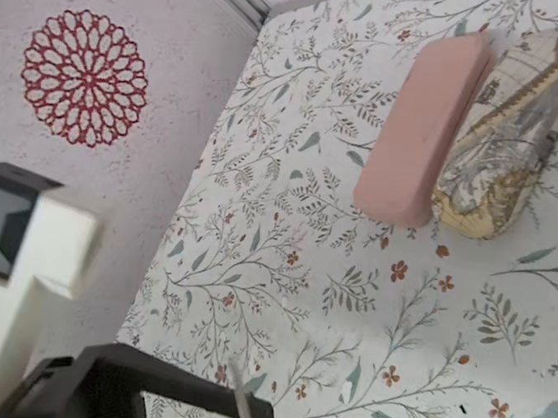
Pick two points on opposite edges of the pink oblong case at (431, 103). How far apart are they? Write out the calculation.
True size: about 16.5 cm
Edge pixels: (385, 221), (458, 37)
Size in the image = sqrt((458 - 385)^2 + (221 - 37)^2) = 198 px
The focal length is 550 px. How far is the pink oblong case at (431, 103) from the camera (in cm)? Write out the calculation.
Depth = focal length * true size / size in the image = 550 * 16.5 / 198 = 45.8 cm
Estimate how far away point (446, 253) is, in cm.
42.3
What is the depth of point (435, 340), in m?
0.396
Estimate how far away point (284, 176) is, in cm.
61.9
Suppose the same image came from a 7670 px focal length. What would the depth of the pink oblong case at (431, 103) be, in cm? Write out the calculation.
Depth = focal length * true size / size in the image = 7670 * 16.5 / 198 = 639.2 cm
